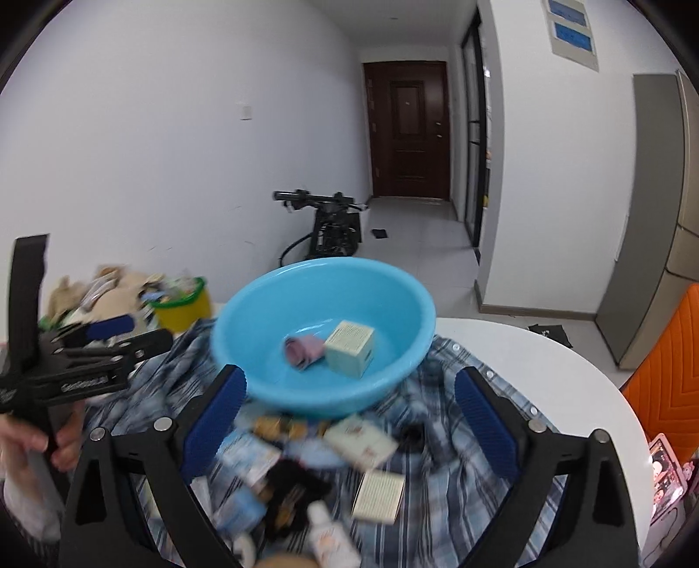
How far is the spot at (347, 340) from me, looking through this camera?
Around 385 mm

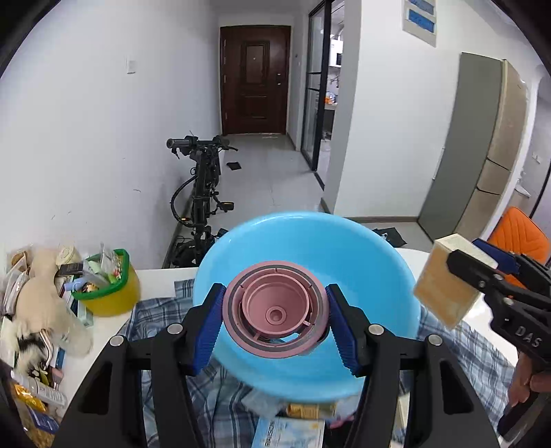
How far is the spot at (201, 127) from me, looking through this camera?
Around 2156 mm

